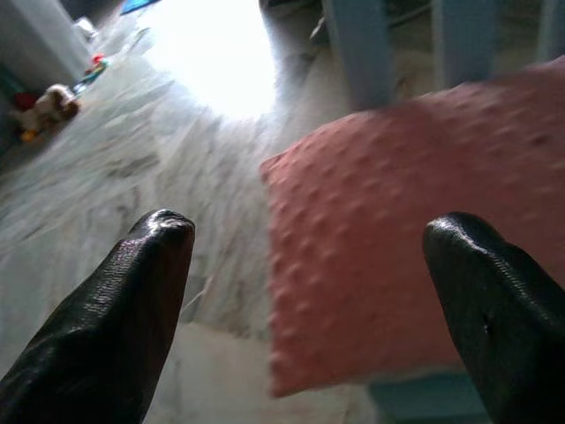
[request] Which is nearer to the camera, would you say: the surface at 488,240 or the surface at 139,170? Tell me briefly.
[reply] It looks like the surface at 488,240 is nearer.
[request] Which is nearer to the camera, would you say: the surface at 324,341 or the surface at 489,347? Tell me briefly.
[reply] It looks like the surface at 489,347 is nearer.
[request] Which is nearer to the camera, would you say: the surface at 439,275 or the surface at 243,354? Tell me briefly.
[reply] It looks like the surface at 439,275 is nearer.
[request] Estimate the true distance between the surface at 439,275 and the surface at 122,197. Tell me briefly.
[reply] My estimate is 103.4 cm.
